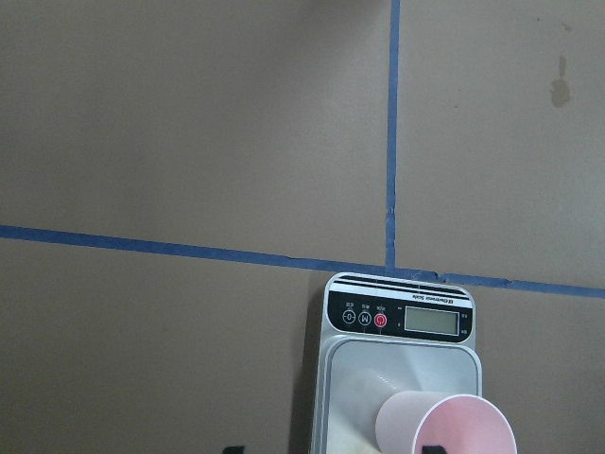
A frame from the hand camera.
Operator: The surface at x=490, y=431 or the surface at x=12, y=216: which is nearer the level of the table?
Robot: the surface at x=12, y=216
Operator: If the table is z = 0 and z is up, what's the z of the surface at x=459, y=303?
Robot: around 2.0 cm
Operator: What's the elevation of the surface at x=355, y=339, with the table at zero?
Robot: around 3.4 cm
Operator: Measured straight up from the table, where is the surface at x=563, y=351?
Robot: around 0.0 cm
